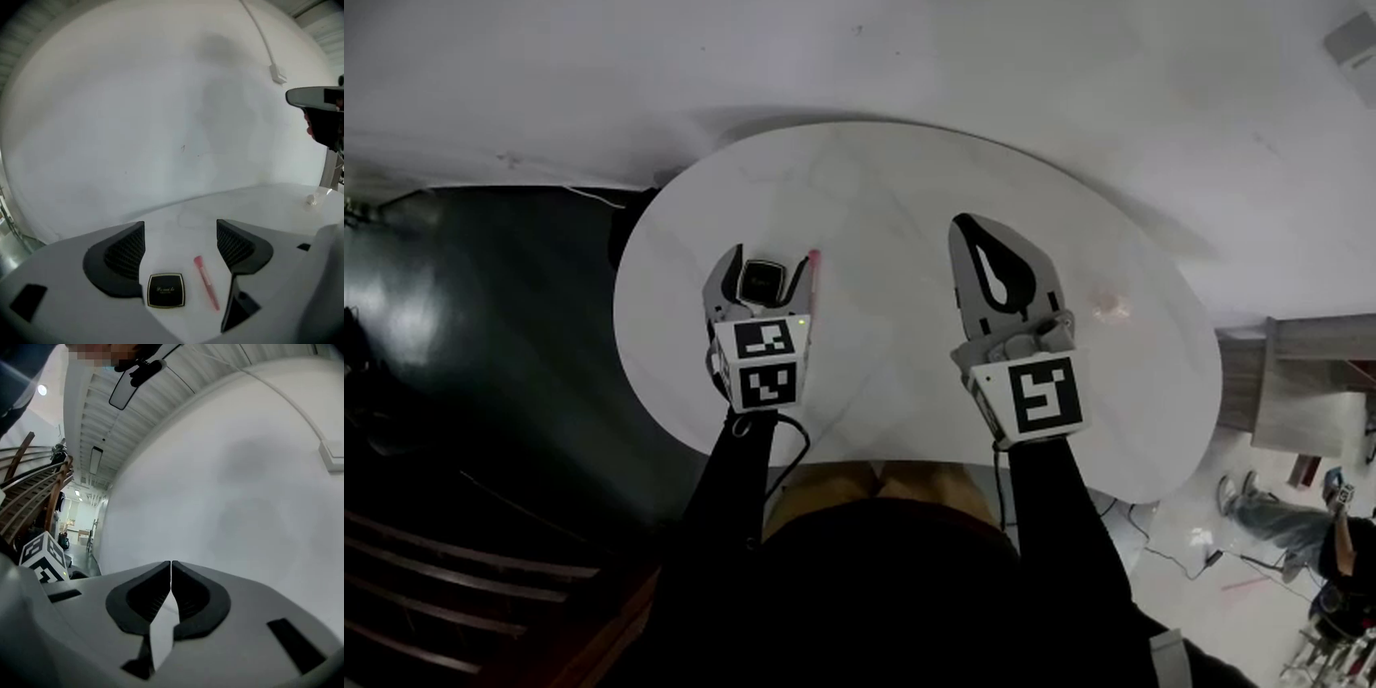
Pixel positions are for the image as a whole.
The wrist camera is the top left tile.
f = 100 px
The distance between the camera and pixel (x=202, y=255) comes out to 0.210 metres.
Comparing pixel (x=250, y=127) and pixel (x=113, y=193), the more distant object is pixel (x=113, y=193).
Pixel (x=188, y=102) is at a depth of 0.324 metres.
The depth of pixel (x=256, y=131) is 0.345 metres.
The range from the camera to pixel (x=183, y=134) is 0.365 metres.
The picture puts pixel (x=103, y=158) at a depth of 0.398 metres.
